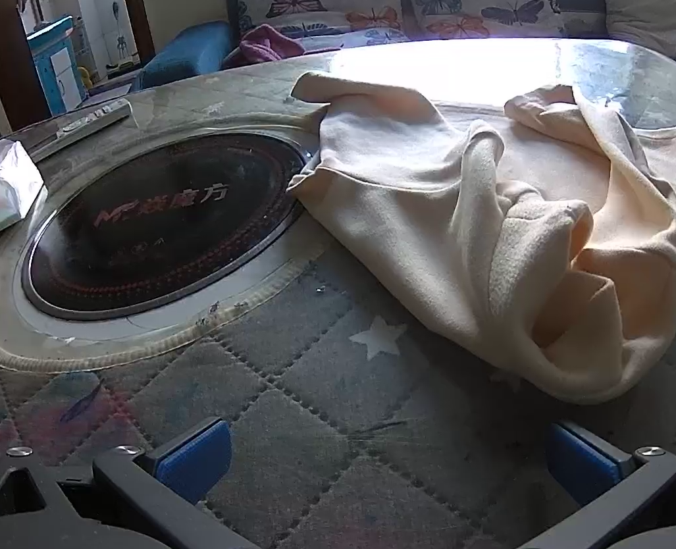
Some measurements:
depth margin the round black induction cooktop at pixel (156, 223) over the quilted grey table cover at pixel (321, 407):
14.2 centimetres
depth margin the spot at pixel (378, 39) over the remote at pixel (91, 121):
107.6 centimetres
depth margin the spot at pixel (12, 424) over the spot at pixel (499, 440):
3.9 centimetres
depth margin the spot at pixel (40, 149) over the spot at pixel (322, 369):
28.5 centimetres
straight-line distance the round black induction cooktop at pixel (156, 223) to the cream-coloured garment at pixel (492, 230):
24.5 centimetres
the cream-coloured garment at pixel (492, 230) distance from lens:
19.4 centimetres
the quilted grey table cover at pixel (321, 407) distance from the spot at pixel (644, 370):
13.1 centimetres
